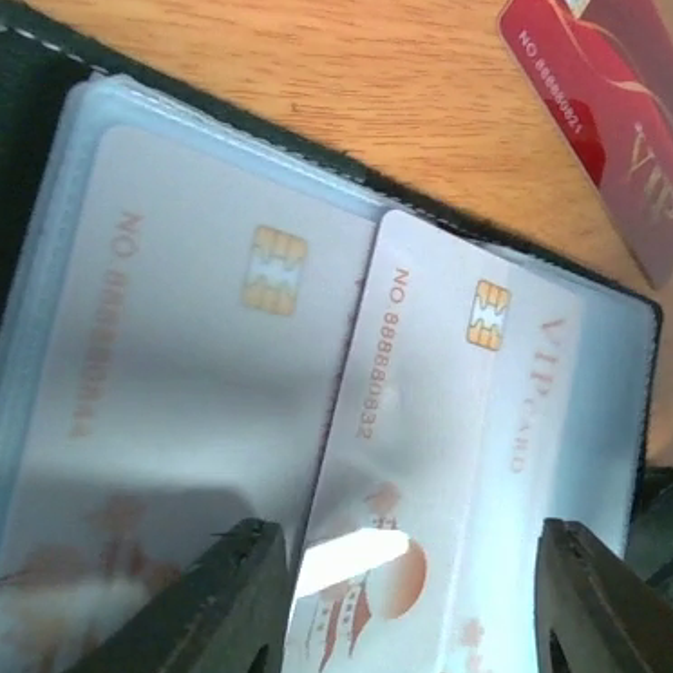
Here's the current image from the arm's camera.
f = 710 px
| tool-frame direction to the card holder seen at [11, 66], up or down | up |
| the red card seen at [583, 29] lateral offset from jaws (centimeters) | right: 3.8 |
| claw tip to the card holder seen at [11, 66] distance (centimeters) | 7.9 |
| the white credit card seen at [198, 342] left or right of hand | left |
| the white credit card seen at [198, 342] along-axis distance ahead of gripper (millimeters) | 7 |
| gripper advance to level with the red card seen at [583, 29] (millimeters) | 101 |
